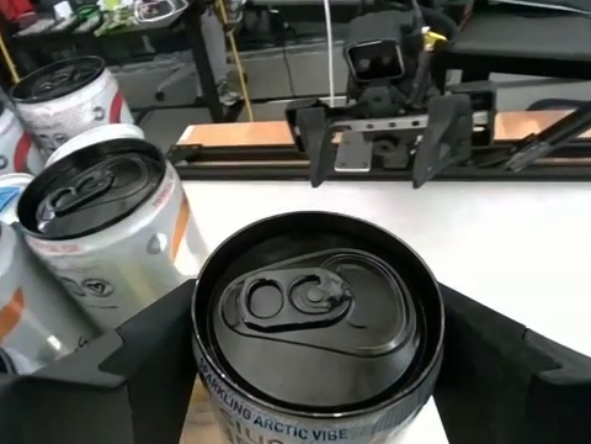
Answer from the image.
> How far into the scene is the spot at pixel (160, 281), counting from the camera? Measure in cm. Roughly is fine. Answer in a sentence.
Relative to the camera, the spot at pixel (160, 281) sits at a depth of 14 cm.
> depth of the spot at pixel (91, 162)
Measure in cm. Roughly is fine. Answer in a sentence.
Relative to the camera, the spot at pixel (91, 162) sits at a depth of 15 cm.
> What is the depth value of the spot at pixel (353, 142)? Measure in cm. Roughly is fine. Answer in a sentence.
Looking through the camera, the spot at pixel (353, 142) is about 64 cm away.
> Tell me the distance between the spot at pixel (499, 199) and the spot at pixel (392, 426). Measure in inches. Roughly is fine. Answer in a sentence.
Taking depth into account, the spot at pixel (499, 199) and the spot at pixel (392, 426) are 21 in apart.
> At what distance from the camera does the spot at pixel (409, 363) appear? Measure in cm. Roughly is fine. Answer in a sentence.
From the lens, the spot at pixel (409, 363) is about 8 cm away.
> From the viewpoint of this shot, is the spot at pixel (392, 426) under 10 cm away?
yes
